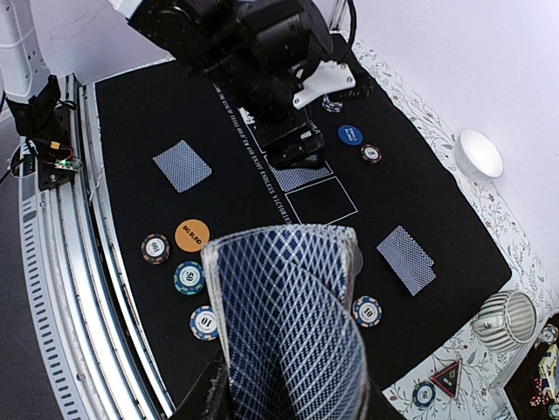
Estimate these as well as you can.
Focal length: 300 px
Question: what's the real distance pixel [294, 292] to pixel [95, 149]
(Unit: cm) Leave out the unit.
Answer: 50.9

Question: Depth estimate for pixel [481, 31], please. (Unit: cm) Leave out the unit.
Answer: 42.9

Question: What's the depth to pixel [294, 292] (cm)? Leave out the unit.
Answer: 6.8

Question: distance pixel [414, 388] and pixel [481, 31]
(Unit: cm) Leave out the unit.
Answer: 65.0

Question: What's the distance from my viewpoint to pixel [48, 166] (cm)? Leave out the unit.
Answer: 39.3

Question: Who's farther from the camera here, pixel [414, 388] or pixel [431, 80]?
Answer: pixel [431, 80]

